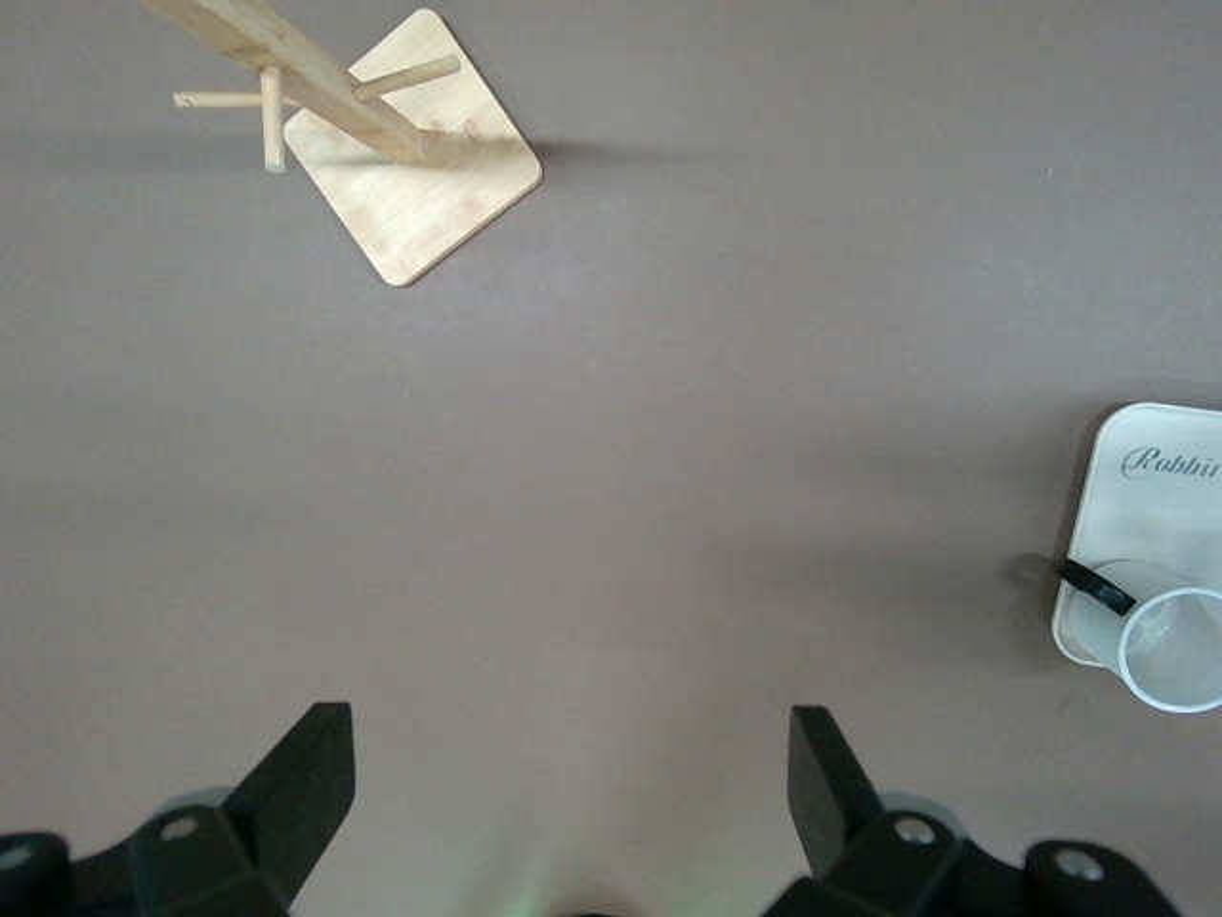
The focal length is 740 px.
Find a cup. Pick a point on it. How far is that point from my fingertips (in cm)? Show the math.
Where the fingertips would meet: pixel (570, 746), depth ≈ 16.4 cm
Cup: pixel (1121, 606), depth ≈ 53.6 cm
Forward = object depth - fingertip depth = 53.6 - 16.4 = 37.2 cm
Right of the fingertips ≈ 37.9 cm
Down from the fingertips ≈ 4.0 cm
Total distance = √(forward² + right² + down²) = √(37.2² + 37.9² + 4.0²) = 53.3 cm
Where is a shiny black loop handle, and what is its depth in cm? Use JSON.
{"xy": [1072, 572], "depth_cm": 57.2}
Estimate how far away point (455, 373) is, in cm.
62.5
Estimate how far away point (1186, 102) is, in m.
0.548
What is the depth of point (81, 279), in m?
0.639
